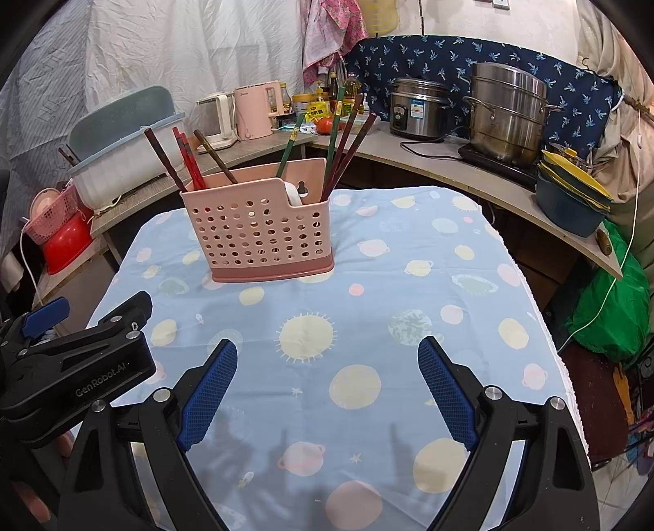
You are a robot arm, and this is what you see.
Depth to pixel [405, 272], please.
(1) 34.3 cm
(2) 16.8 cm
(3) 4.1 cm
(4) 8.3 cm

1

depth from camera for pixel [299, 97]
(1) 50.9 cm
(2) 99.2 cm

2

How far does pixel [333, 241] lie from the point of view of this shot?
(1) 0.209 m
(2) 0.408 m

2

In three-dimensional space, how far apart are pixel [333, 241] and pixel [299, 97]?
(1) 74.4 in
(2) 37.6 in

2

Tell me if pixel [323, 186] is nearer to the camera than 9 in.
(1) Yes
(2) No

2

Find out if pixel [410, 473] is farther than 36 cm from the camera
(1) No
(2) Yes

1

